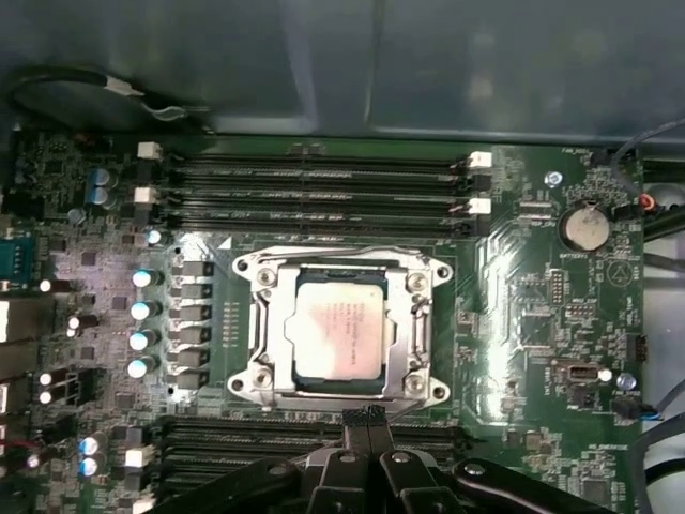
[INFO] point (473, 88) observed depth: 15 cm
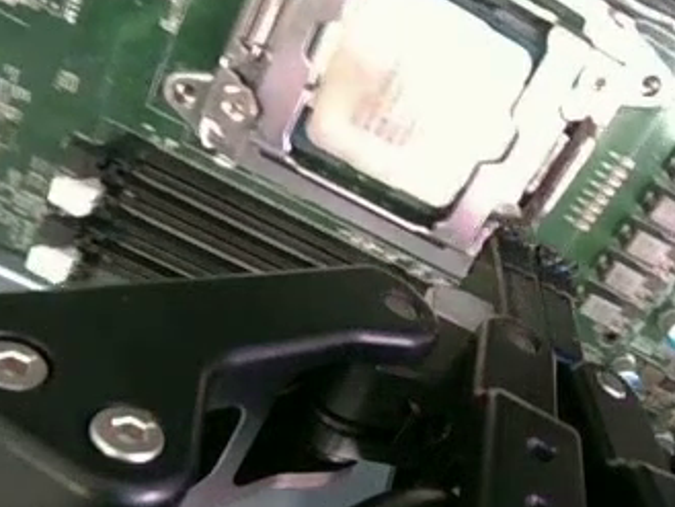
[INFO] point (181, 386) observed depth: 8 cm
